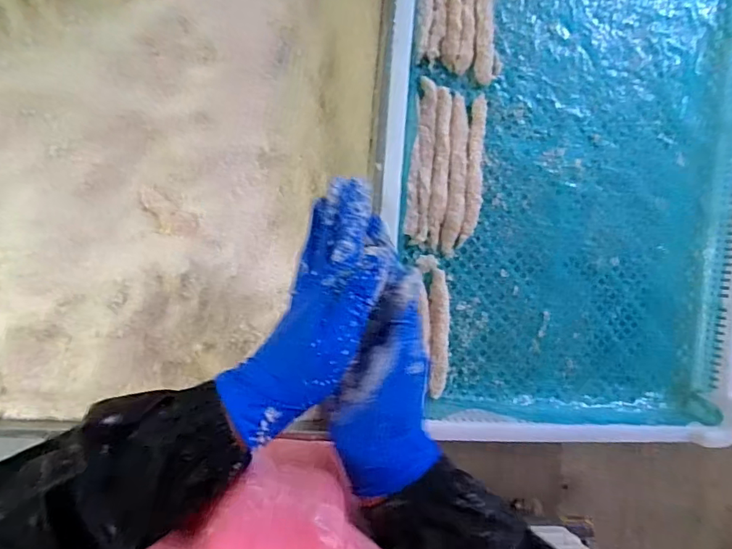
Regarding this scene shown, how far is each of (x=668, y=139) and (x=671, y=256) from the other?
0.13 m

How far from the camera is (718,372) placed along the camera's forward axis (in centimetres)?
50.1

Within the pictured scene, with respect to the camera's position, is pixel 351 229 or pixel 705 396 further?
pixel 705 396

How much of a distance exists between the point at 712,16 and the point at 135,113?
2.013 feet

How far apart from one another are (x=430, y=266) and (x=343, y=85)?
0.716 ft

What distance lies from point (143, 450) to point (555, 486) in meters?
1.60

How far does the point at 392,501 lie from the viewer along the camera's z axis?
1.016 ft

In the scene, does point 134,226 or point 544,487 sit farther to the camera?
point 544,487

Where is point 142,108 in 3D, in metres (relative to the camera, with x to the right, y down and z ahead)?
(-0.219, -0.162, 0.474)

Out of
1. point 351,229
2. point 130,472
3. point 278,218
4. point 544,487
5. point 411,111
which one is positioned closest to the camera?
point 130,472

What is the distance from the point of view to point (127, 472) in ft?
0.87

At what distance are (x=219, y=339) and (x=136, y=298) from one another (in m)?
0.09

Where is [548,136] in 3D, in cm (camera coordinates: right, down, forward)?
(19.0, -14.4, 49.5)

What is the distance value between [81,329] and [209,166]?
0.645 feet

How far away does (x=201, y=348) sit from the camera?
48.0cm

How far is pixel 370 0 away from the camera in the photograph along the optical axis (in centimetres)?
50.4

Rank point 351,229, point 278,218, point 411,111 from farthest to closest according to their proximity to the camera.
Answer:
point 278,218 > point 411,111 > point 351,229

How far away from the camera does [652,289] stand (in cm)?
52.4

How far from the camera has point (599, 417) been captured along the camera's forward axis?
0.51 meters

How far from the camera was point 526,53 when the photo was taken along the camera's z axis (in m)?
0.49

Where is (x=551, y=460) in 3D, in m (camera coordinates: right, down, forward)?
(0.618, 0.621, 1.588)

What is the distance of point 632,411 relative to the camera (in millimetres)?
506

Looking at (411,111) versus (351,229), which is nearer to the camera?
(351,229)
